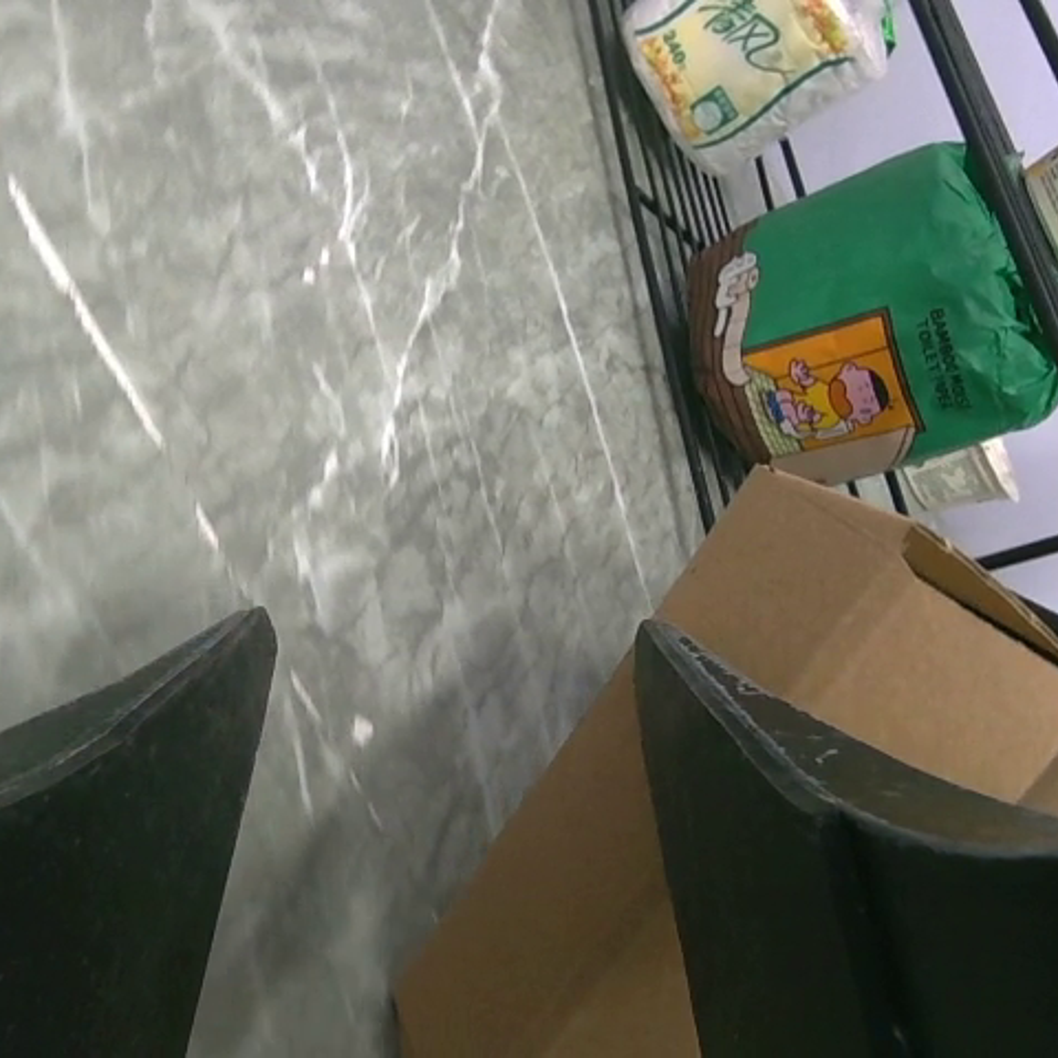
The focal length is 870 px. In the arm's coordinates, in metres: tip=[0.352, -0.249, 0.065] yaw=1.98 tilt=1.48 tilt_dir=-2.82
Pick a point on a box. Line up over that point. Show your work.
Box: at (823, 594)
Where the gripper would land: (278, 710)
Error right in the picture ≈ 0.033 m
Error up in the picture ≈ 0.002 m
Picture right, in the arm's axes = (cos(yaw), sin(yaw)) = (cos(1.98), sin(1.98)) = (-0.398, 0.917)
Picture up, in the arm's axes = (-sin(yaw), cos(yaw)) = (-0.917, -0.398)
Move = error right * picture right + error up * picture up = 0.033 * (-0.398, 0.917) + 0.002 * (-0.917, -0.398) = (-0.015, 0.029) m
New position = tip + move = (0.352, -0.249) + (-0.015, 0.029) = (0.337, -0.220) m
Distance to move = sqrt((-0.015)^2 + 0.029^2) = 0.033 m
Lined up to begin with (within 0.02 m)? 0.033 >= 0.02, so no
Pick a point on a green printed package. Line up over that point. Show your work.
Green printed package: at (867, 340)
Where the gripper would land: (278, 710)
Error right in the picture ≈ 0.165 m
Error up in the picture ≈ 0.164 m
Picture right, in the arm's axes = (cos(yaw), sin(yaw)) = (cos(1.98), sin(1.98)) = (-0.398, 0.917)
Picture up, in the arm's axes = (-sin(yaw), cos(yaw)) = (-0.917, -0.398)
Move = error right * picture right + error up * picture up = 0.165 * (-0.398, 0.917) + 0.164 * (-0.917, -0.398) = (-0.216, 0.086) m
New position = tip + move = (0.352, -0.249) + (-0.216, 0.086) = (0.136, -0.163) m
Distance to move = sqrt((-0.216)^2 + 0.086^2) = 0.232 m
Lined up to begin with (within 0.02 m)? 0.232 >= 0.02, so no
